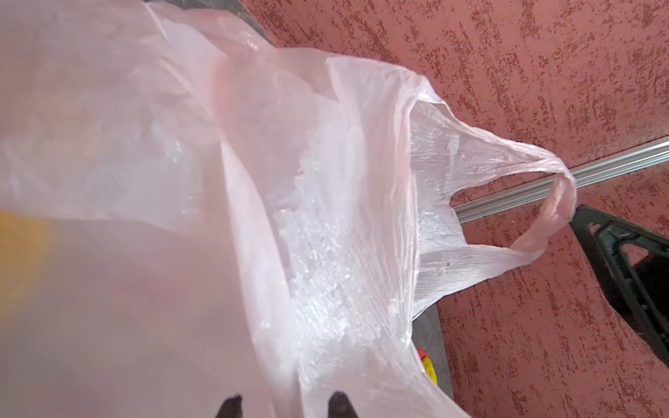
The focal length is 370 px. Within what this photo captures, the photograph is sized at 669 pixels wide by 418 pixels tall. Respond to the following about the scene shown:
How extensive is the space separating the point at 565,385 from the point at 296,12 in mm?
803

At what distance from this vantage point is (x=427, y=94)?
178 mm

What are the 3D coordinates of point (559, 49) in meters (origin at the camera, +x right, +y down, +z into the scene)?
(0.351, -0.238, 0.640)

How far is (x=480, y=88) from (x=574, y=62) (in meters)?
0.141

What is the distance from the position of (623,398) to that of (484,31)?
648mm

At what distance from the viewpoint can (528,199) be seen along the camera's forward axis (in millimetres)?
954

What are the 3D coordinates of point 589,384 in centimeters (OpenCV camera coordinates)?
(46.5, 30.5, 76.8)

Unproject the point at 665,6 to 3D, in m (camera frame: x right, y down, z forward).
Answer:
(0.466, -0.271, 0.596)

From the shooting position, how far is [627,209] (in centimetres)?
86.0

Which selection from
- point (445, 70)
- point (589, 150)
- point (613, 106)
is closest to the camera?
point (445, 70)

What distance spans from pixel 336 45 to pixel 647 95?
1.883 feet

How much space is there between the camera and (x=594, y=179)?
90.5 centimetres

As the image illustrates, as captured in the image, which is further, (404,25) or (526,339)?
(526,339)

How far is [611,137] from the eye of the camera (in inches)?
33.01

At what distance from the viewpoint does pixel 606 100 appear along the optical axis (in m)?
0.743

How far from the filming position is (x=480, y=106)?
73.1 centimetres

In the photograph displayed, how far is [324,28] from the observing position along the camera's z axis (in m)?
0.572

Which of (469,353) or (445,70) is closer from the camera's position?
(445,70)

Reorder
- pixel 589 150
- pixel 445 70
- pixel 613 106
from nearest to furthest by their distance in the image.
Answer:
pixel 445 70 < pixel 613 106 < pixel 589 150

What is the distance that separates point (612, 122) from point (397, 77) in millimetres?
807

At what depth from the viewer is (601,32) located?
0.621 meters
